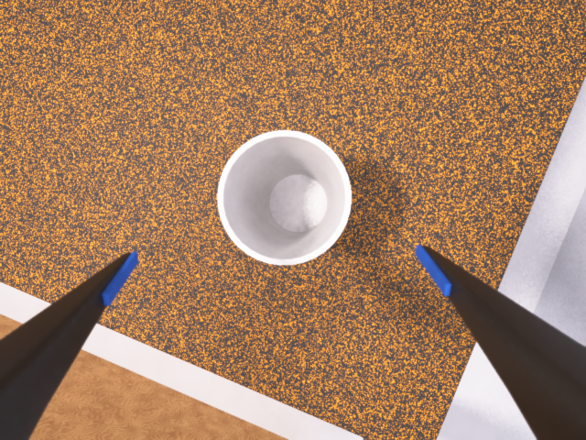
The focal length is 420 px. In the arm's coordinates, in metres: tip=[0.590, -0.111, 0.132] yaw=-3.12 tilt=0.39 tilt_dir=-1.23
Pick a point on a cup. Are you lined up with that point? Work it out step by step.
Cup: pixel (284, 197)
Where the gripper would land: (305, 233)
Offset right in the image ≈ -0.017 m
Offset up in the image ≈ 0.028 m
Image right, in the arm's axes = (cos(yaw), sin(yaw)) = (cos(-3.12), sin(-3.12)) = (-1.000, -0.022)
Image up, in the arm's axes = (-sin(yaw), cos(yaw)) = (0.022, -1.000)
Move = offset right · image right + offset up · image up = -0.017 · (-1.000, -0.022) + 0.028 · (0.022, -1.000) = (0.018, -0.028) m
Goal = tip + move = (0.590, -0.111) + (0.018, -0.028) = (0.608, -0.139) m
Length of the move = √(0.018² + (-0.028)²) = 0.033 m
Lined up (within 0.02 m)? 0.033 ≥ 0.02, so no
